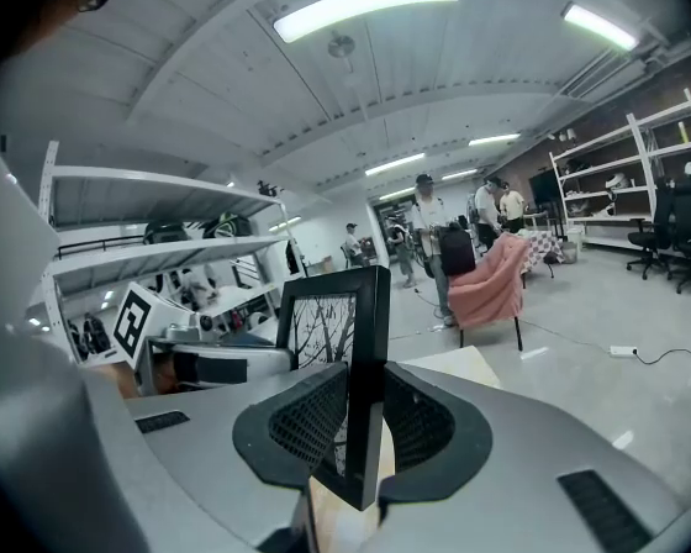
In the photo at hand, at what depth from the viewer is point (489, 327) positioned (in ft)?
4.95

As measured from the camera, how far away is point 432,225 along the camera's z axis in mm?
1867

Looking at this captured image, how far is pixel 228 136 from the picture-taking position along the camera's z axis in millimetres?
1822

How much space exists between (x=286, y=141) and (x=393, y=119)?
1674 mm

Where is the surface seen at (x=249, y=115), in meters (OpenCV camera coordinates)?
(-1.133, -1.820, 1.625)

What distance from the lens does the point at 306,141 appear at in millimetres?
2289

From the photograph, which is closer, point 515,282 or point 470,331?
point 515,282

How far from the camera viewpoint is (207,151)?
1825mm

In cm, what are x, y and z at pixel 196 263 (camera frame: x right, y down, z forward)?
(-134.3, -11.1, 146.3)

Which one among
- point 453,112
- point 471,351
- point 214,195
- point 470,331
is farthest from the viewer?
point 453,112

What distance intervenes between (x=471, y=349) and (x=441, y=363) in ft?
0.30

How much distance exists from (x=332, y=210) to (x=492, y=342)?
4700mm

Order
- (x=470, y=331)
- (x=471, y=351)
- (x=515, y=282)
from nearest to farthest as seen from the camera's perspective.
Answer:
1. (x=471, y=351)
2. (x=515, y=282)
3. (x=470, y=331)

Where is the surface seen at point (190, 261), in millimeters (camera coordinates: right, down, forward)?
(-1266, -120, 1303)

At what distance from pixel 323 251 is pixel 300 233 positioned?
0.89 m

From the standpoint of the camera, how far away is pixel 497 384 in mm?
276

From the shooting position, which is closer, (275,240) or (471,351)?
(471,351)

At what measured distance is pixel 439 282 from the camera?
1.89 metres

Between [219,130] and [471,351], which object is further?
[219,130]

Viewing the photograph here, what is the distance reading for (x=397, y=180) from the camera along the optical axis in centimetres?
453.0

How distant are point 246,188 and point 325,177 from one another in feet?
7.65

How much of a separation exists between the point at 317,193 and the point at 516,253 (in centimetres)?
434.5

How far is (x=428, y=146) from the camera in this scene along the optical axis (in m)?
3.45
